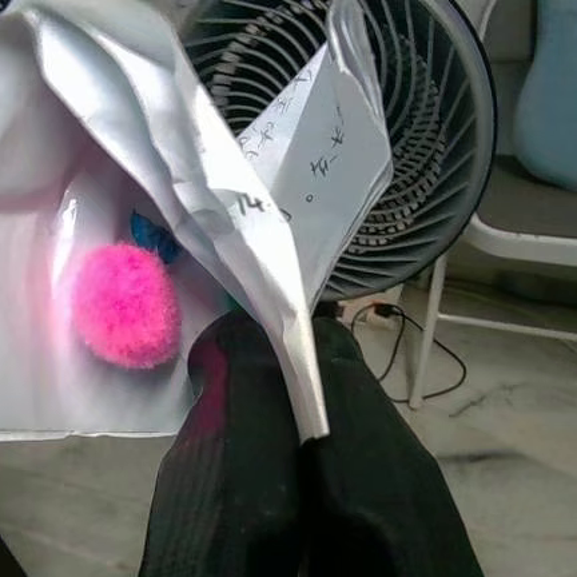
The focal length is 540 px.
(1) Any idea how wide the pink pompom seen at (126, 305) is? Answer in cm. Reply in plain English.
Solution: It measures about 2.1 cm.
